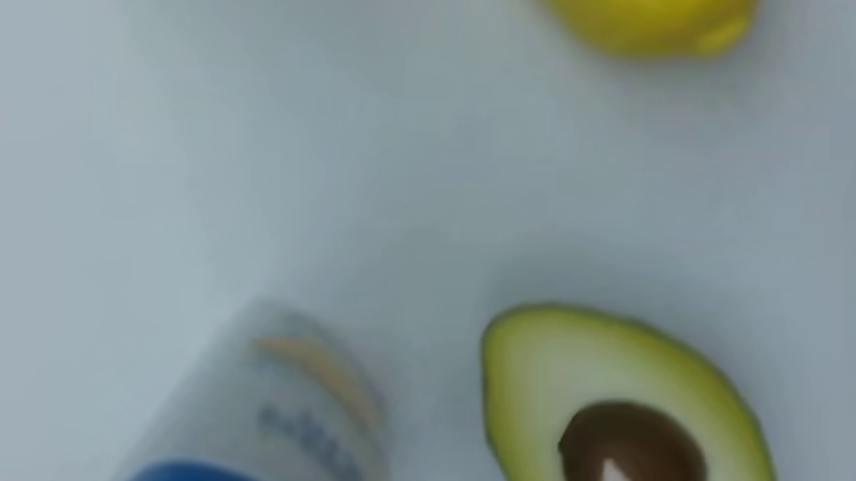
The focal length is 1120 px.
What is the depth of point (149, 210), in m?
0.31
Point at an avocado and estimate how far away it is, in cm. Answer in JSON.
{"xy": [630, 448], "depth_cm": 27.6}
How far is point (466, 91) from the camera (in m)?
0.31
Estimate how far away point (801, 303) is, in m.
0.34
